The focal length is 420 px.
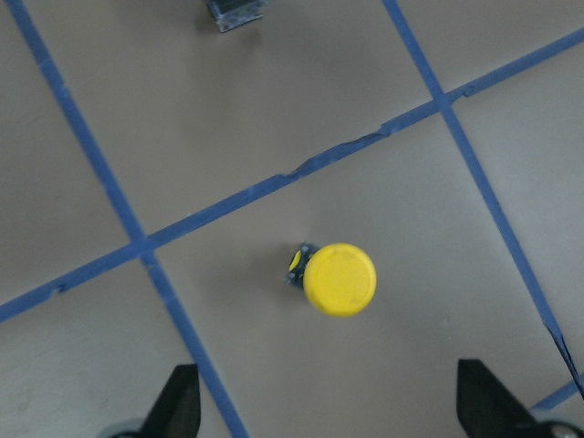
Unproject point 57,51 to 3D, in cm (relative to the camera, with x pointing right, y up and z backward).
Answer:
(-15.6, 11.1, -27.9)

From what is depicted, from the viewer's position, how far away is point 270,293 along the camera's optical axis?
0.292 meters

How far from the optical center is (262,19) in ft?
0.985

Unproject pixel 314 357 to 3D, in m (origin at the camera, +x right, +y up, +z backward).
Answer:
(0.014, -0.096, -0.294)

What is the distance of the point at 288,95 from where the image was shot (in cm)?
30.0

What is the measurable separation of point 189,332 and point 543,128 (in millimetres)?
304

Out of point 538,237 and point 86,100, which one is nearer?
point 86,100

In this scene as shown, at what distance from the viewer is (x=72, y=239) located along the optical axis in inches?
10.81

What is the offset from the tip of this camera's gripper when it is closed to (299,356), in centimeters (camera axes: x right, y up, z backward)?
(-0.8, -3.7, -13.2)

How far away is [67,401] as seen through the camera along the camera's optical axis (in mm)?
270

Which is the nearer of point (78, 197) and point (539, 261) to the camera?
point (78, 197)

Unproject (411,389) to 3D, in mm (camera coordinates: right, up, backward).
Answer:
(84, -122, -303)

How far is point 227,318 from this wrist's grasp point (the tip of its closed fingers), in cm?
13.9

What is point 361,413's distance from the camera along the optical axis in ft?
0.975

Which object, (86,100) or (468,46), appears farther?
(468,46)

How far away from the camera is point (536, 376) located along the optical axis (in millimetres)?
317

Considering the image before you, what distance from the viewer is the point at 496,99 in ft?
1.061

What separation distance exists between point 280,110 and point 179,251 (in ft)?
0.392

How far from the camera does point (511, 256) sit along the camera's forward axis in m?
0.319

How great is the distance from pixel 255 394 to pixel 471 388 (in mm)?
186

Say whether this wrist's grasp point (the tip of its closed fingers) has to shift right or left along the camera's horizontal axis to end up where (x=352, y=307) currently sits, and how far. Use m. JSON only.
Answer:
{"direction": "right", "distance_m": 0.020}

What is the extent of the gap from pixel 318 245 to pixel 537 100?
207mm

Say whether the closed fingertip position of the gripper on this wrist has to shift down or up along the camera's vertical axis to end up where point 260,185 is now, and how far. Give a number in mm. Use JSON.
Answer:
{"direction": "up", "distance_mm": 81}

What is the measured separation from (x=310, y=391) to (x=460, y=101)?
23.8cm

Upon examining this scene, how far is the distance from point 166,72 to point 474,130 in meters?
0.227
